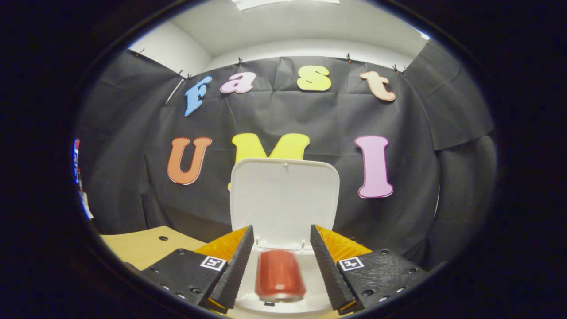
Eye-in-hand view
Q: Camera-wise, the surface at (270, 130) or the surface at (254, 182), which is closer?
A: Depth-wise, of the surface at (270, 130) and the surface at (254, 182), the nearer is the surface at (254, 182).
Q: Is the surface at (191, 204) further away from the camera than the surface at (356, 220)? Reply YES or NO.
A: YES
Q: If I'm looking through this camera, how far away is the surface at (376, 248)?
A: From the lens, the surface at (376, 248) is about 47.8 centimeters away.
